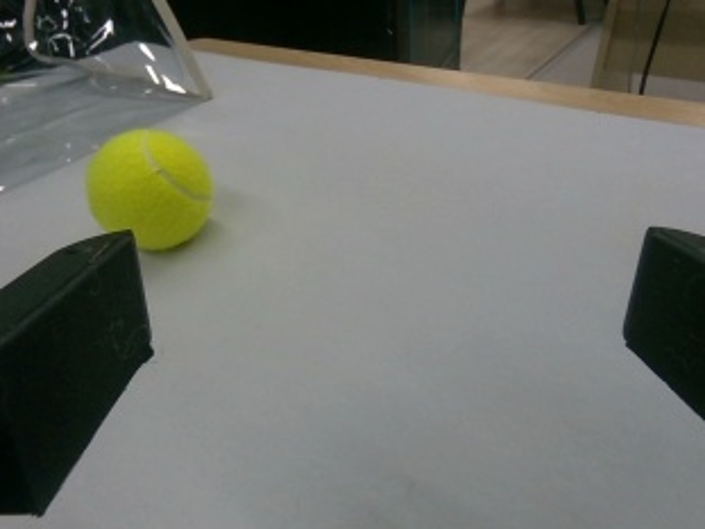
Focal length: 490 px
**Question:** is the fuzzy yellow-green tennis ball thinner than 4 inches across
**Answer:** Yep.

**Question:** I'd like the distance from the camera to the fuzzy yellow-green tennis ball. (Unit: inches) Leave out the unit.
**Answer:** 9.8

